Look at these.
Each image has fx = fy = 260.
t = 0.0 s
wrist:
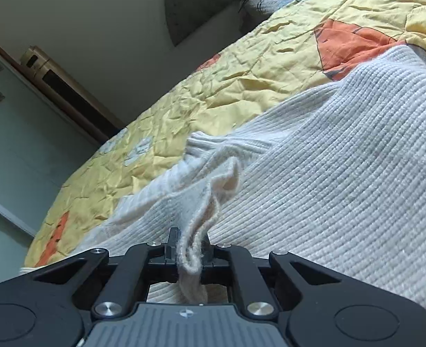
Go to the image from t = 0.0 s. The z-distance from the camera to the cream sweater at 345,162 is 13.4 cm.
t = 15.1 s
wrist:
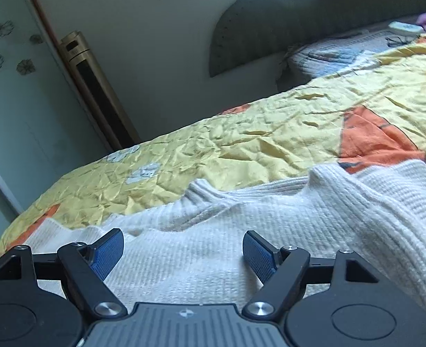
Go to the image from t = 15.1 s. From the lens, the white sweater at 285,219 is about 15.7 cm away.
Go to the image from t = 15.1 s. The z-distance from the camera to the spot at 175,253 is 17.1 cm.
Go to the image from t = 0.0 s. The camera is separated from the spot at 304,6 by 40.2 cm.
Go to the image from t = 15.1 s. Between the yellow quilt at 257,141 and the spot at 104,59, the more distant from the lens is the spot at 104,59.
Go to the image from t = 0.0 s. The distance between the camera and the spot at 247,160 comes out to 21.3 cm.
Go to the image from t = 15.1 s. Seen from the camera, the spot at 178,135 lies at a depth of 56.7 cm.
